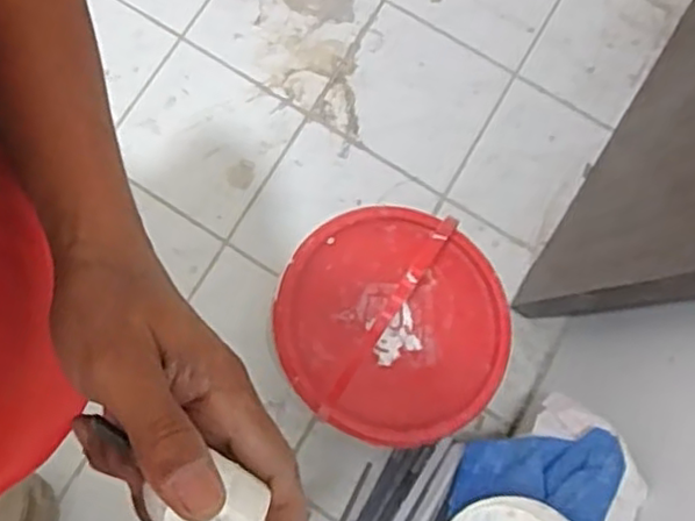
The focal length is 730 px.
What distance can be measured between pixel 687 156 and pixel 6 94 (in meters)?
1.145

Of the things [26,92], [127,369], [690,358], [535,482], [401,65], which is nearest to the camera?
[127,369]

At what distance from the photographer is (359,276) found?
103.4 centimetres

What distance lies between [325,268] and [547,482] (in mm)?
365

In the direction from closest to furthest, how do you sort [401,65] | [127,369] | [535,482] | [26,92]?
[127,369] < [26,92] < [535,482] < [401,65]

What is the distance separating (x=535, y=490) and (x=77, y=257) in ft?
2.609

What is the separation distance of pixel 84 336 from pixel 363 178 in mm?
1204

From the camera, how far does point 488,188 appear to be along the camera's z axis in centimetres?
149.6

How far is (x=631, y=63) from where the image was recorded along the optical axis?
162.1 centimetres

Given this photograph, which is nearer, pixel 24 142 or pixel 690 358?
pixel 24 142

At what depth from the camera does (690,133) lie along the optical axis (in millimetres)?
1290

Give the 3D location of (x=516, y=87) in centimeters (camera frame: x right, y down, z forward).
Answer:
(33.0, -36.0, 154.3)

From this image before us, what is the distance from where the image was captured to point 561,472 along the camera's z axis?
972 mm

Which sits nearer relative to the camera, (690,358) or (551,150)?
(690,358)

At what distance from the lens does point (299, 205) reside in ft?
4.596

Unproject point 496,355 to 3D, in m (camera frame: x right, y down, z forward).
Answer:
(0.187, 0.118, 1.057)

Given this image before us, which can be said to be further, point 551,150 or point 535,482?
point 551,150

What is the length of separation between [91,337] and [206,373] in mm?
47

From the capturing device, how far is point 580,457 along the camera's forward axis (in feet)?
3.182

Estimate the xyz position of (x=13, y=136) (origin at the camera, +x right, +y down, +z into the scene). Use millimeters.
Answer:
(-151, -56, 303)

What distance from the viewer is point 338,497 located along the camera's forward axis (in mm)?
1371

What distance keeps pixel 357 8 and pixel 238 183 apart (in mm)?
458

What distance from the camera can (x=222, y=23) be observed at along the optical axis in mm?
1432
